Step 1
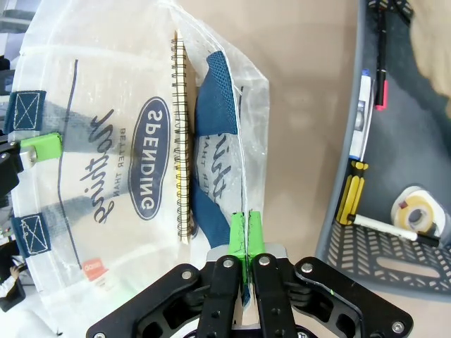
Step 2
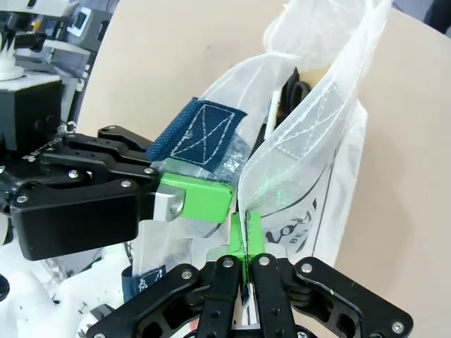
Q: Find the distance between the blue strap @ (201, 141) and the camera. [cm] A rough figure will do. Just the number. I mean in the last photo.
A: 13
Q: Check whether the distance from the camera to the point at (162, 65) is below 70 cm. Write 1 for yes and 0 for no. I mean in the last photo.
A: 1
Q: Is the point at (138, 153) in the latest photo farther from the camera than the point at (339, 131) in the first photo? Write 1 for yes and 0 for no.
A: 0
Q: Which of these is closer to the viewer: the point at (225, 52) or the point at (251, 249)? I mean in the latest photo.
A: point at (251, 249)
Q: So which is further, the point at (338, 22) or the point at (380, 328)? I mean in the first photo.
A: point at (338, 22)
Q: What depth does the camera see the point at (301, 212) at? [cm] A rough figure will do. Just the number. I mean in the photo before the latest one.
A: 33
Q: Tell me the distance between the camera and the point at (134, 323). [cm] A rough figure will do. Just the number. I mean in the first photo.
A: 7
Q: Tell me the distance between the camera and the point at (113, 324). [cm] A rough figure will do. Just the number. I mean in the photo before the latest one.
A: 7
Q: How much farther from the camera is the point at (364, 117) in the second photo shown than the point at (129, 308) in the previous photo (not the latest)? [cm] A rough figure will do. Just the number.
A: 23
